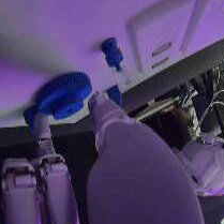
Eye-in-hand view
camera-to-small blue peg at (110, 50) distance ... 112 millimetres.
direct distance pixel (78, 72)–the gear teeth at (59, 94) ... 25 millimetres.
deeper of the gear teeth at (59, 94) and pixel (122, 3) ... The gear teeth at (59, 94).
